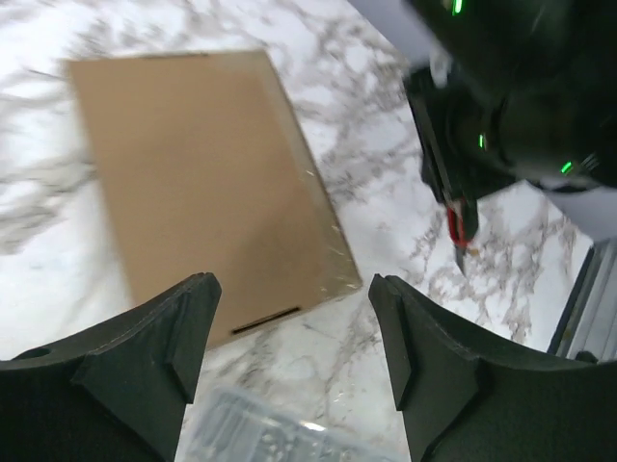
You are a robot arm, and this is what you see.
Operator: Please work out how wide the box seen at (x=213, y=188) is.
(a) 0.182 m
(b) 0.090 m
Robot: a
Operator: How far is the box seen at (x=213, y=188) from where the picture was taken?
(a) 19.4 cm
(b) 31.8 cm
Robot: b
